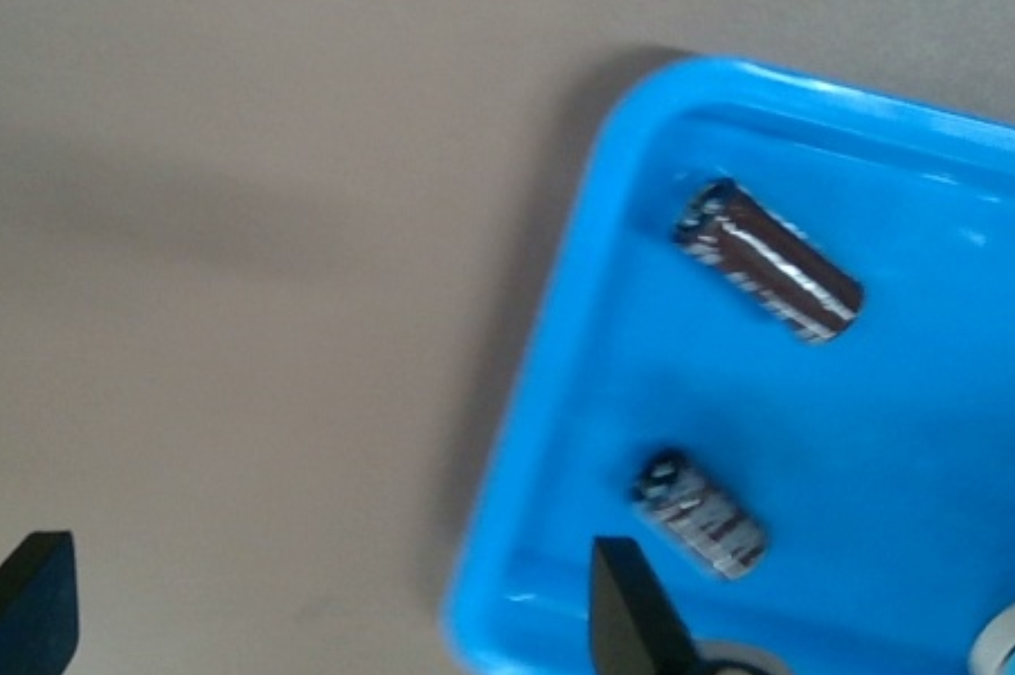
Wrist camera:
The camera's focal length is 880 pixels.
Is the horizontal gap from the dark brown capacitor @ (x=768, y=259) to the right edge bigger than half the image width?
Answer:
no
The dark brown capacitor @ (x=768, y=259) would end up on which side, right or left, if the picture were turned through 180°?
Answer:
left
